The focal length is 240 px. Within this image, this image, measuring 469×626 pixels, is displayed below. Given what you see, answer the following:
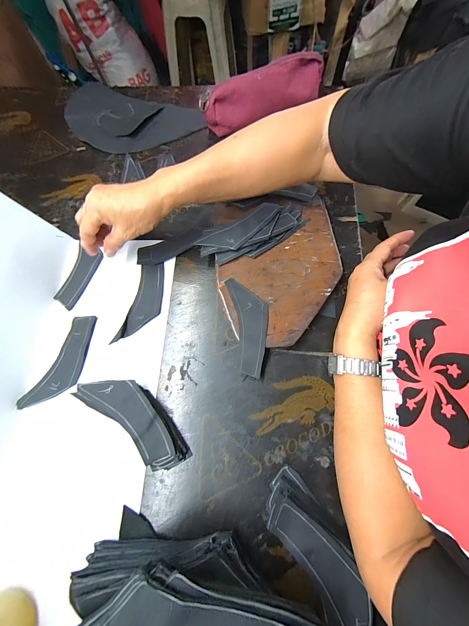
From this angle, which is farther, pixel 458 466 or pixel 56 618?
pixel 56 618

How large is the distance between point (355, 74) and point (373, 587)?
6.638ft

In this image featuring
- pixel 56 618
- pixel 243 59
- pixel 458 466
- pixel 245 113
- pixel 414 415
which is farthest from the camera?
pixel 243 59

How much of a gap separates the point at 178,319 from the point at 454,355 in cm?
29.4

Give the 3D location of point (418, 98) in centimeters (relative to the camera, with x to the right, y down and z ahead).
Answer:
(14.3, -16.7, 19.0)

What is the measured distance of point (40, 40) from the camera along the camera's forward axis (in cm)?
124.8

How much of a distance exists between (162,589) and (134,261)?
14.21 inches

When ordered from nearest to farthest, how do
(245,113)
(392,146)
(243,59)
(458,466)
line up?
(458,466)
(392,146)
(245,113)
(243,59)

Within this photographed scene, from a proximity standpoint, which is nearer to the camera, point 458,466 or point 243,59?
point 458,466

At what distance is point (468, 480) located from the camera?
5.88 inches

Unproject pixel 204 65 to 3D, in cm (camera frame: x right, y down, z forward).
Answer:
(-18.6, -153.3, 151.1)

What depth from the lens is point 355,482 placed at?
226mm

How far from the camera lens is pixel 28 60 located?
1.208 meters

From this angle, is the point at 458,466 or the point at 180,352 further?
the point at 180,352

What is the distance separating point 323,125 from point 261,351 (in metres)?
0.262

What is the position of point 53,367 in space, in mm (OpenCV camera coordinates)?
(-243, 74, 327)

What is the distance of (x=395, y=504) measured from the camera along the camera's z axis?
0.679ft

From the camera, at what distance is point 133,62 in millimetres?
1306

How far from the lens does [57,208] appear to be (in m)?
0.424

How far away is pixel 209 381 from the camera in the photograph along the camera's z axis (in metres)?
0.318

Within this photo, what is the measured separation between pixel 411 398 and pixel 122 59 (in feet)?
6.281

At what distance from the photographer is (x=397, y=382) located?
21.2 cm

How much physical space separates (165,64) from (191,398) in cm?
205.7
